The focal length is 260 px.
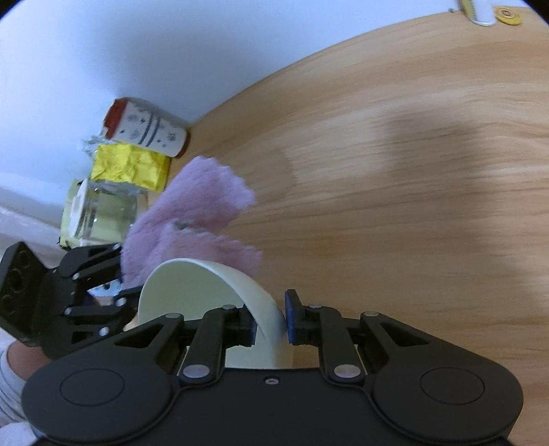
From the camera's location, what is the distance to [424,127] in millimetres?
205

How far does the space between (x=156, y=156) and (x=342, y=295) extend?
45.4cm

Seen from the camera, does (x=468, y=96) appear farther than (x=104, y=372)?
Yes

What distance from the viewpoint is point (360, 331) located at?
8.6 cm

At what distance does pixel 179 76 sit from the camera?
1.049 feet

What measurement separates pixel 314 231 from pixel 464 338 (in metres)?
0.188

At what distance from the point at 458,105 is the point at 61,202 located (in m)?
1.032

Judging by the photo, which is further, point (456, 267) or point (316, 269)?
point (316, 269)

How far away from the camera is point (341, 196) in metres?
0.259

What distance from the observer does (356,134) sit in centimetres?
25.6

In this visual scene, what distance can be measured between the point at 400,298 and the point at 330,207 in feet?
0.396

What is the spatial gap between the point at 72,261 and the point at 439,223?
355mm

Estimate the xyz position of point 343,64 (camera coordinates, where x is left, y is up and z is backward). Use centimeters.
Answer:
(-9.0, 23.4, -27.4)

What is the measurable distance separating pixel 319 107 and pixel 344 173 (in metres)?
0.105

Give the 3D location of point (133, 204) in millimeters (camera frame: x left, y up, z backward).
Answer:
(340, 83, -533)

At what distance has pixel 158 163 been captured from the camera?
1.563 ft

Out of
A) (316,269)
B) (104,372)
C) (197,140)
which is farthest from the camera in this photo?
(197,140)

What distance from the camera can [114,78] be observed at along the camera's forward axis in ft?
0.973

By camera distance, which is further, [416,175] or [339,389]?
[416,175]

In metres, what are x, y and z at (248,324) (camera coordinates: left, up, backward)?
(0.011, -0.034, -0.097)

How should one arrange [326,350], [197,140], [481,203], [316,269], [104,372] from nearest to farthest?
1. [104,372]
2. [326,350]
3. [481,203]
4. [316,269]
5. [197,140]

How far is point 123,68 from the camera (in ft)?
0.913

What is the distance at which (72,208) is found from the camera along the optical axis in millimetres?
435
